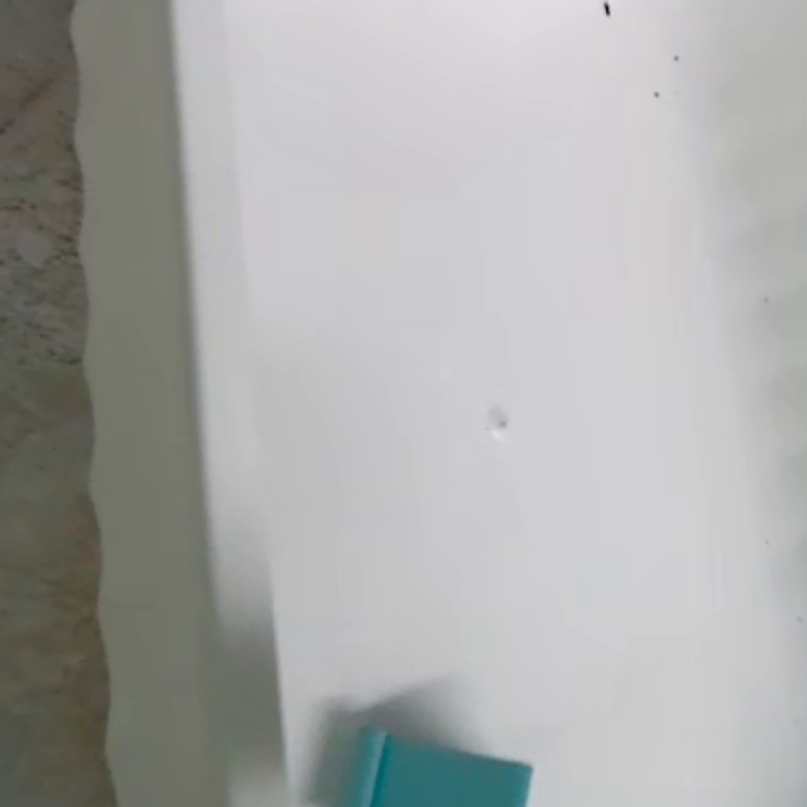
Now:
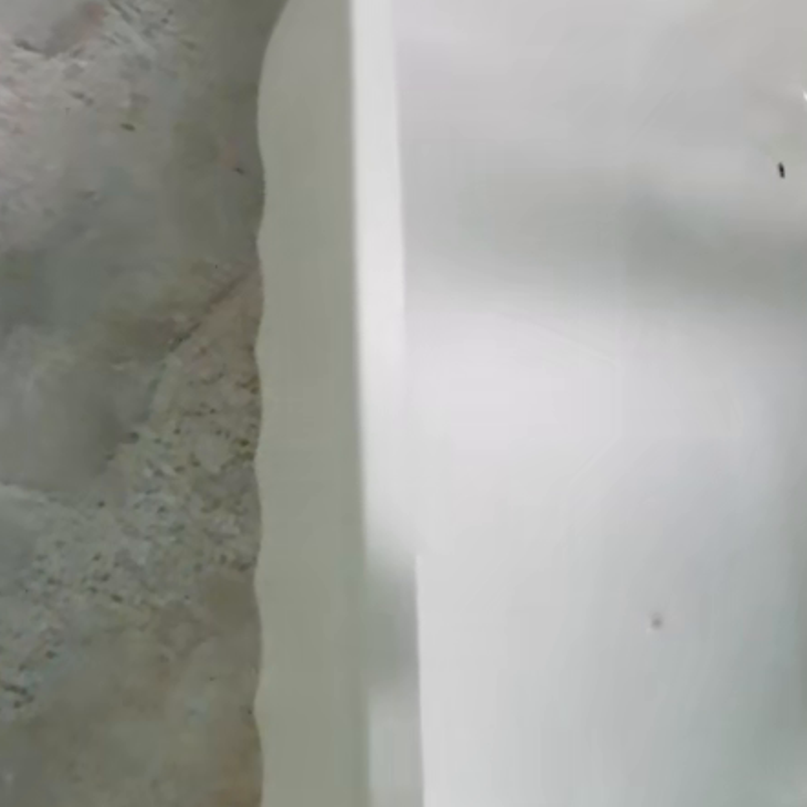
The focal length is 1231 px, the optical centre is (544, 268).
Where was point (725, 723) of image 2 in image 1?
[573, 521]
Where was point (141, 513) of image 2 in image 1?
out of view
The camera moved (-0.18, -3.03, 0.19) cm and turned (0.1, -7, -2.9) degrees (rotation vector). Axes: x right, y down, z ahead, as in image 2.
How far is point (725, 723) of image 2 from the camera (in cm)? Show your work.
Same point in image 1: (573, 521)
Lens distortion: small, but non-square pixels can throw off triangulation
Depth ~ 20.9 cm
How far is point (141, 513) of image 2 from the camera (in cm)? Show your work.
Same point in image 1: out of view, so can't triangulate
Depth ~ 16.9 cm
